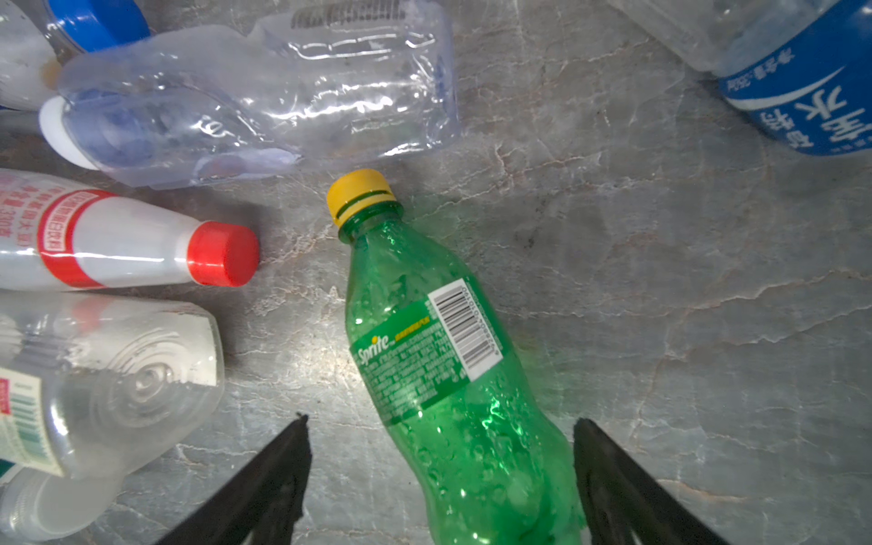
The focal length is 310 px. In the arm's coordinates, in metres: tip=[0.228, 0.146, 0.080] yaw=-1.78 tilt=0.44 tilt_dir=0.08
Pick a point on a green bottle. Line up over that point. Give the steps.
Green bottle: at (425, 348)
Going straight down, the gripper lands at: (440, 424)
Gap right in the image ≈ -0.005 m
Gap up in the image ≈ 0.022 m
Image right, in the arm's axes = (cos(yaw), sin(yaw)) = (cos(-1.78), sin(-1.78)) = (-0.208, -0.978)
Image up, in the arm's axes = (-sin(yaw), cos(yaw)) = (0.978, -0.208)
Move = gap right × image right + gap up × image up = -0.005 × (-0.208, -0.978) + 0.022 × (0.978, -0.208) = (0.023, 0.000) m
Goal = tip + move = (0.228, 0.146) + (0.023, 0.000) = (0.251, 0.146) m
Length of the move = √(0.023² + 0.000²) = 0.023 m
Lined up before moving (within 0.02 m)? 0.023 ≥ 0.02, so no
